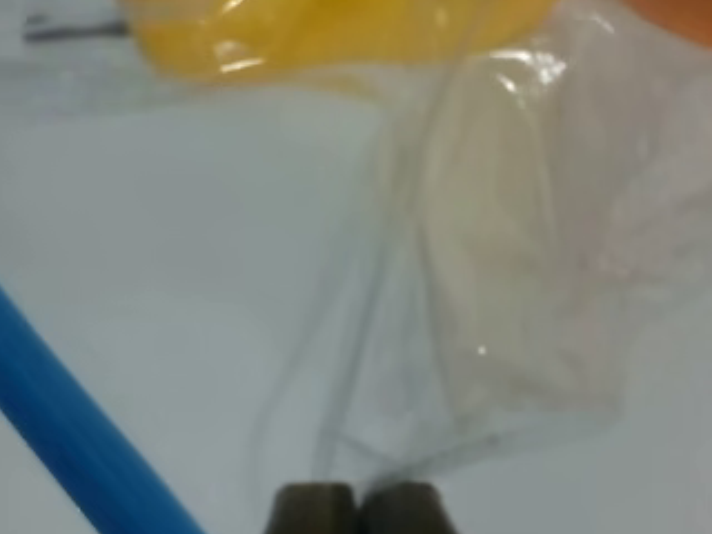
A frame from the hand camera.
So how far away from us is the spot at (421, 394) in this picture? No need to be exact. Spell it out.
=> twenty-four centimetres
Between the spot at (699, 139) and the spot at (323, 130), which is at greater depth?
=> the spot at (323, 130)
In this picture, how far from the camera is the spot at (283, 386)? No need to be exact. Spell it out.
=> twenty-six centimetres
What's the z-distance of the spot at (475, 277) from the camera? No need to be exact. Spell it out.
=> twenty-four centimetres
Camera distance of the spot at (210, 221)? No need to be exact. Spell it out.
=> twenty-seven centimetres
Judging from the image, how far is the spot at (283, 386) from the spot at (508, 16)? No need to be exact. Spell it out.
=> eight centimetres
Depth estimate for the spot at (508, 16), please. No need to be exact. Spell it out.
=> twenty-three centimetres
